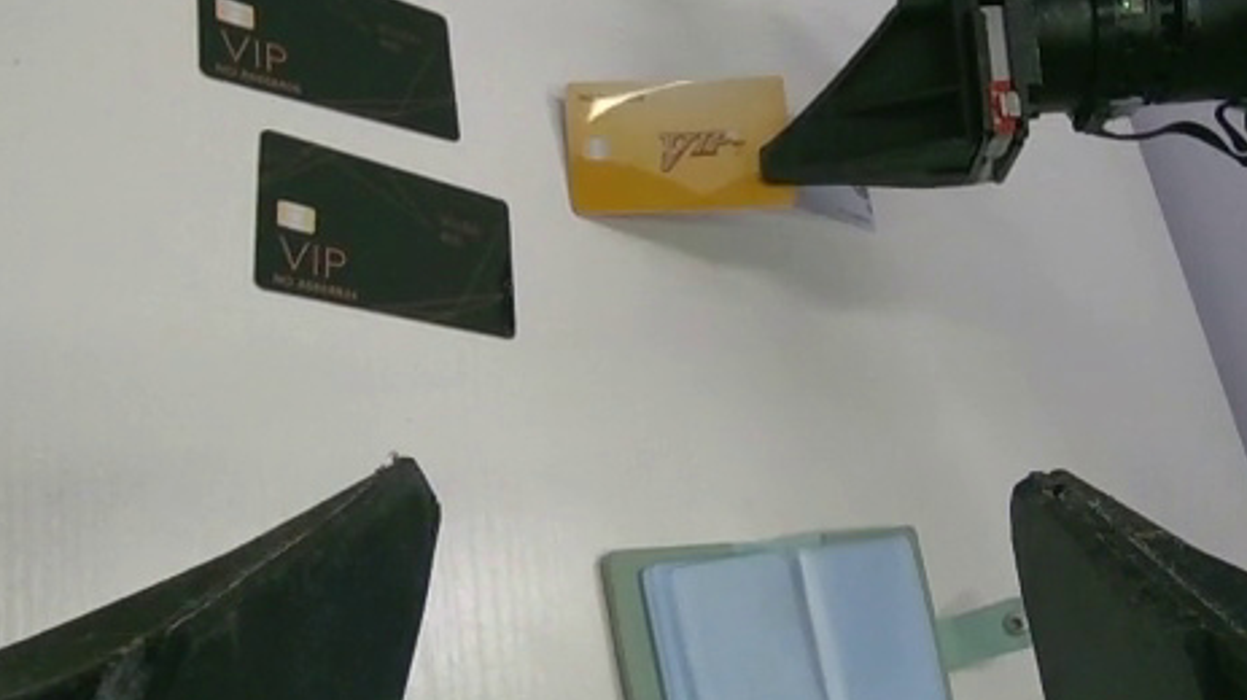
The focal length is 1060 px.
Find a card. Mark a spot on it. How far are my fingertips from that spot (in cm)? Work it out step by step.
Where the fingertips would meet: pixel (723, 496), depth ≈ 14.9 cm
Card: pixel (297, 33), depth ≈ 33.5 cm
Ahead = object depth - fingertip depth = 33.5 - 14.9 = 18.6 cm
Right of the fingertips ≈ -14.4 cm
Down from the fingertips ≈ -12.4 cm
Distance = √(ahead² + right² + down²) = √(18.6² + (-14.4)² + (-12.4)²) = 26.6 cm
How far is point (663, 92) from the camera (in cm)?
40.8
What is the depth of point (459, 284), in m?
0.344
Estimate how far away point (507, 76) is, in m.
0.394
